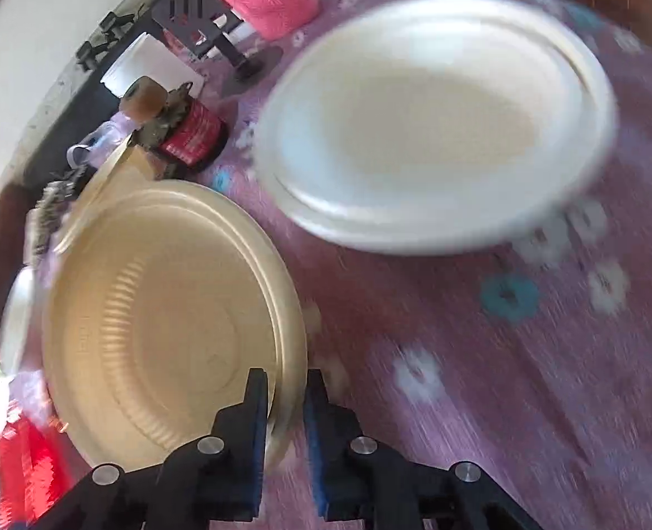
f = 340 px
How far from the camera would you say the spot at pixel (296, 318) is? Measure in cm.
11.0 cm.
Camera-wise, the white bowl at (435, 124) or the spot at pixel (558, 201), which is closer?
The spot at pixel (558, 201).
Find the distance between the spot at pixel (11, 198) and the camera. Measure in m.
1.252 m.
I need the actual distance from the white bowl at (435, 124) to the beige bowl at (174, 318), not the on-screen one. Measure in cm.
16.2 cm.
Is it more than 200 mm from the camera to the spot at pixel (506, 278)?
Nope.
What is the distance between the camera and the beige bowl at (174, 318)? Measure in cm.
15.2 cm.
